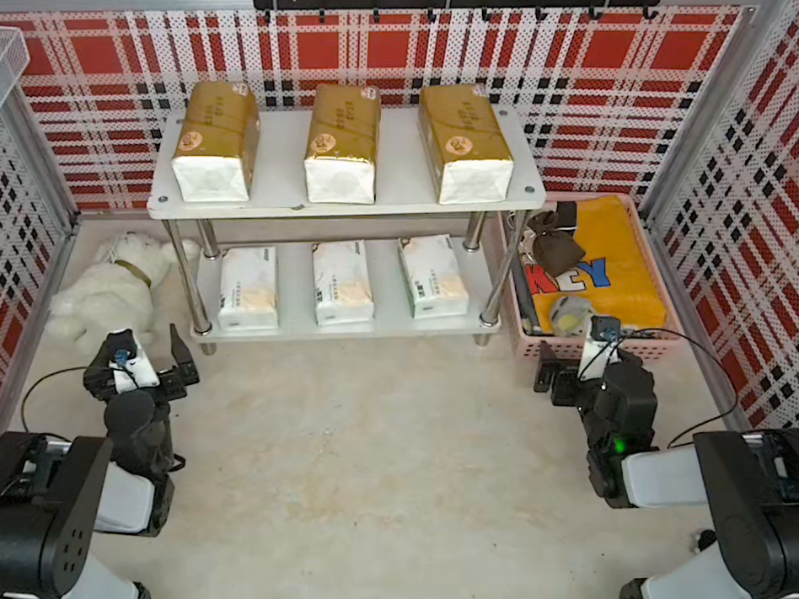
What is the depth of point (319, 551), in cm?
84.0
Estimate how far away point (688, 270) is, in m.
1.176
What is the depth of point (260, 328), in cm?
97.6
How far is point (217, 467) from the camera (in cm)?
90.6
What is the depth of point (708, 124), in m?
1.071
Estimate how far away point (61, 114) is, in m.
1.109
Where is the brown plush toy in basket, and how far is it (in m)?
(556, 251), 1.044 m
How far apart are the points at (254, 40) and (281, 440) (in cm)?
63.4
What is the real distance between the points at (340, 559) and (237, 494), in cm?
17.2
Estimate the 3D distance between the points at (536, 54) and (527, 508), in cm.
71.5
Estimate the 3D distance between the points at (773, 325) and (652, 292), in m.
0.171
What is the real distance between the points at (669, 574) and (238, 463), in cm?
56.2
